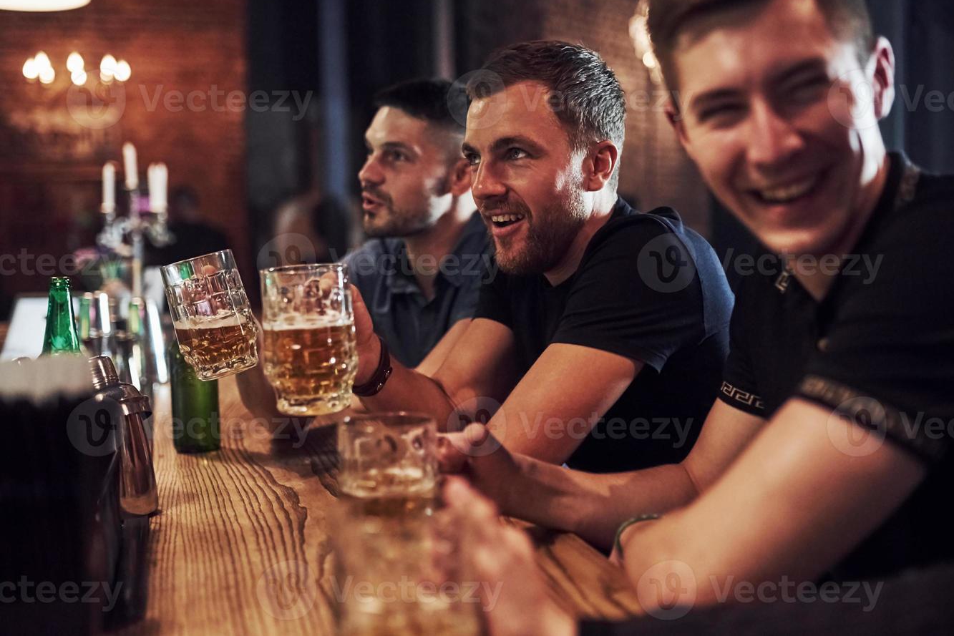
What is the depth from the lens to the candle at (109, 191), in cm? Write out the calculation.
Opposite edges: (109, 161), (107, 214)
True span across the line of sight ≈ 21.0 cm
Span in the image = √((109 − 107)² + (214 − 161)²) = 53 px
Focal length ≈ 900 px
Distance from the camera = focal length × true span ÷ span in the image = 900 × 21.0 ÷ 53 = 356.6 cm
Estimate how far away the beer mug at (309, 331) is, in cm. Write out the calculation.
Opposite edges: (302, 264), (314, 417)
True span across the line of sight ≈ 20.0 cm
Span in the image = √((314 − 302)² + (417 − 264)²) = 153 px
Distance from the camera = focal length × true span ÷ span in the image = 900 × 20.0 ÷ 153 = 117.6 cm
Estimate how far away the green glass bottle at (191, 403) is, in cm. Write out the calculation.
Opposite edges: (175, 340), (182, 454)
True span across the line of sight ≈ 20.5 cm
Span in the image = √((182 − 175)² + (454 − 340)²) = 114 px
Distance from the camera = focal length × true span ÷ span in the image = 900 × 20.5 ÷ 114 = 161.8 cm
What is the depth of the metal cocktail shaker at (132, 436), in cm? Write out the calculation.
Opposite edges: (108, 356), (145, 516)
True span across the line of sight ≈ 21.7 cm
Span in the image = √((145 − 108)² + (516 − 356)²) = 164 px
Distance from the camera = focal length × true span ÷ span in the image = 900 × 21.7 ÷ 164 = 119.1 cm
